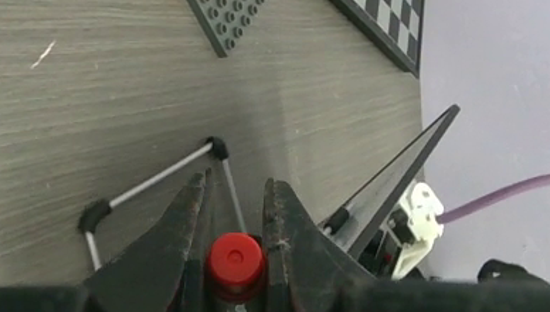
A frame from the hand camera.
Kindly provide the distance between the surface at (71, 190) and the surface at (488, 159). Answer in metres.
0.708 metres.
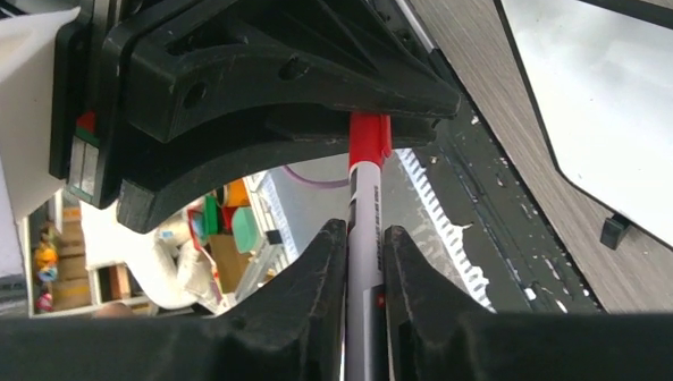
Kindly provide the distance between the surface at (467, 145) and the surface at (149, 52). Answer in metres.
0.438 metres.
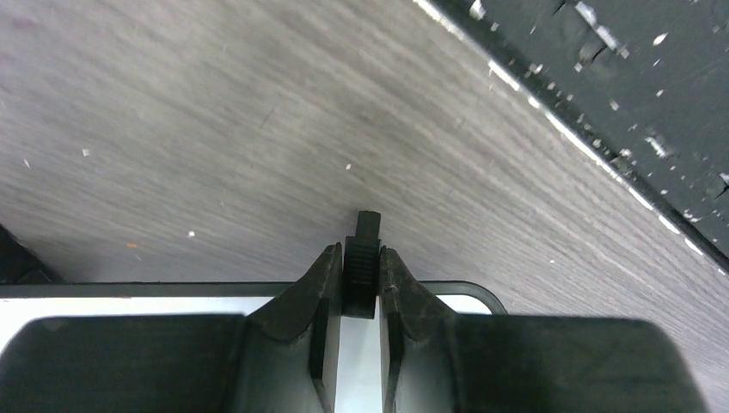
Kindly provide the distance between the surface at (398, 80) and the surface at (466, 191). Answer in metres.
0.056 metres.
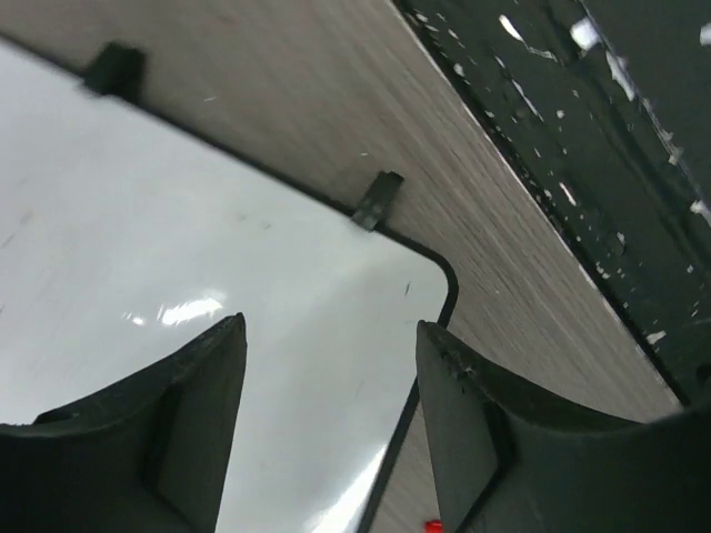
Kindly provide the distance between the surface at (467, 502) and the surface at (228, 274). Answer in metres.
0.168 metres.
